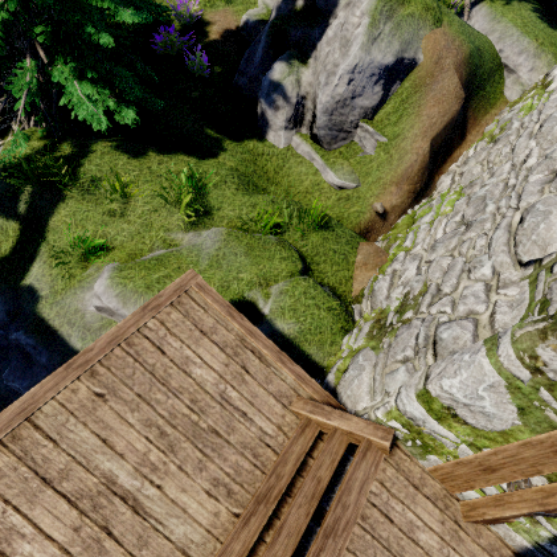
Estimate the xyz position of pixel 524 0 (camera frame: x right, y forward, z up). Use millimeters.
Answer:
(6013, 9661, 6773)

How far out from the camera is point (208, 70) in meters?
8.55

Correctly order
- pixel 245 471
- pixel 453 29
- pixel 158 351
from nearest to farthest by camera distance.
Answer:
1. pixel 245 471
2. pixel 158 351
3. pixel 453 29

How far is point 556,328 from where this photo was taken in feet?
9.30

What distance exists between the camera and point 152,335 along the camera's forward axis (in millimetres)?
4429

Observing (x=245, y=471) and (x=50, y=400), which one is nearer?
(x=50, y=400)

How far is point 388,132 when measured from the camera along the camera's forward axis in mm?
7697

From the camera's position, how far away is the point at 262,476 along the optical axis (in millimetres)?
4139

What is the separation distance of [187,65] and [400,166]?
4.76 meters

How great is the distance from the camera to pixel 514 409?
3.29m

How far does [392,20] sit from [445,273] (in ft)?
15.0

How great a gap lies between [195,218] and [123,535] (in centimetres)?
447

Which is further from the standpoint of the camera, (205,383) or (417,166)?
(417,166)

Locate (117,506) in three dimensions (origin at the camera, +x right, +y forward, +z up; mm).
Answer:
(-1259, 3565, -1819)

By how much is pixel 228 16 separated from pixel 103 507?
9.66m

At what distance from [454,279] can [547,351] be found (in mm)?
2083

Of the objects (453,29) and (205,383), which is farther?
(453,29)

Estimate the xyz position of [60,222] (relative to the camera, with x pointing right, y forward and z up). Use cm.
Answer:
(-330, 703, 86)

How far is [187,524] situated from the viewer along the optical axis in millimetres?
3686

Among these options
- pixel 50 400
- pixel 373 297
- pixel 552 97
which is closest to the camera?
pixel 50 400

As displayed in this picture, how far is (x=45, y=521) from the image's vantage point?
335 centimetres

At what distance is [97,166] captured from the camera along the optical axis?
24.0ft

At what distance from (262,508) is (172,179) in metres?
5.10
